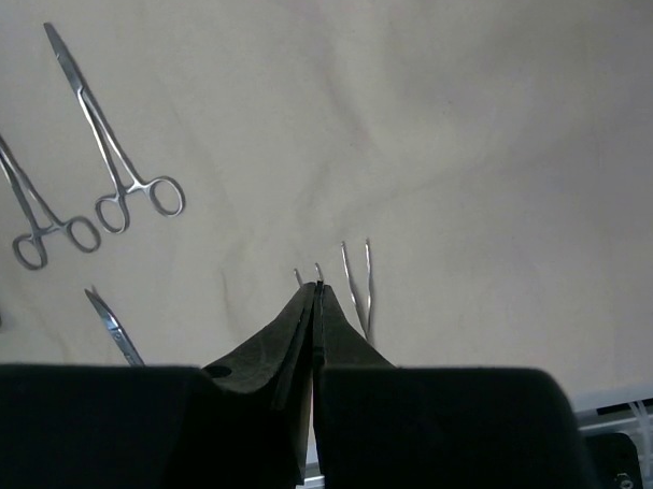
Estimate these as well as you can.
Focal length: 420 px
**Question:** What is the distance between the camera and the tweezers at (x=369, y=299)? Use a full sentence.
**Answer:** The distance between the lens and the tweezers at (x=369, y=299) is 309 millimetres.

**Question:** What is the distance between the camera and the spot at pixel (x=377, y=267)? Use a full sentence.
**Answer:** The distance between the lens and the spot at pixel (x=377, y=267) is 301 millimetres.

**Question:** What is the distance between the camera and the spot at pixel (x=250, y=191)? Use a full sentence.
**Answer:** The distance between the lens and the spot at pixel (x=250, y=191) is 291 millimetres.

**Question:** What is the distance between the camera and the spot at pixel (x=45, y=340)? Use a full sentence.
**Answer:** The distance between the lens and the spot at pixel (x=45, y=340) is 361 millimetres.

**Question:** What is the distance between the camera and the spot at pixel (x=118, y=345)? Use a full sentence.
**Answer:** The distance between the lens and the spot at pixel (x=118, y=345) is 354 millimetres.

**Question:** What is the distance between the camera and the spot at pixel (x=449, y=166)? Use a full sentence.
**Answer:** The distance between the lens and the spot at pixel (x=449, y=166) is 269 millimetres.

